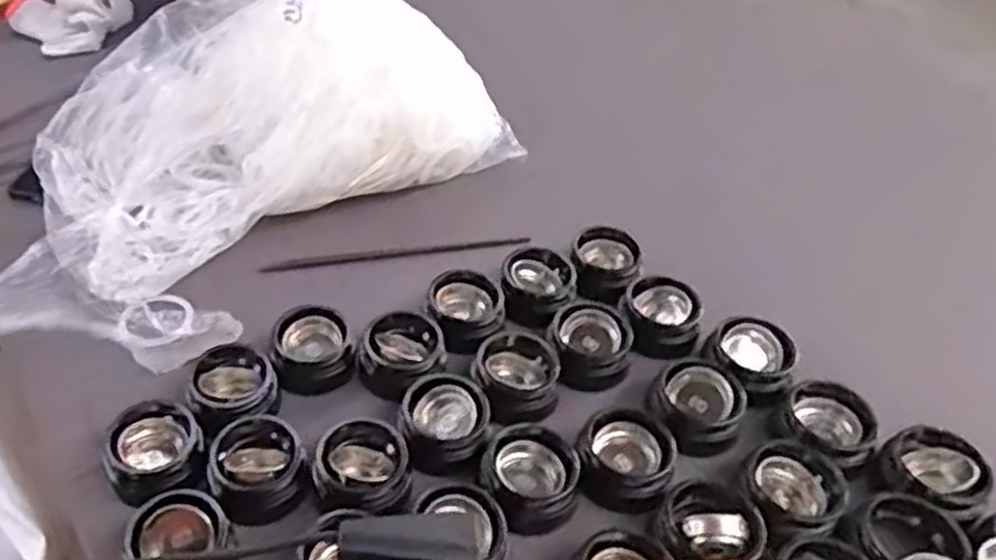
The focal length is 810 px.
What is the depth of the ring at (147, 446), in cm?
55.3
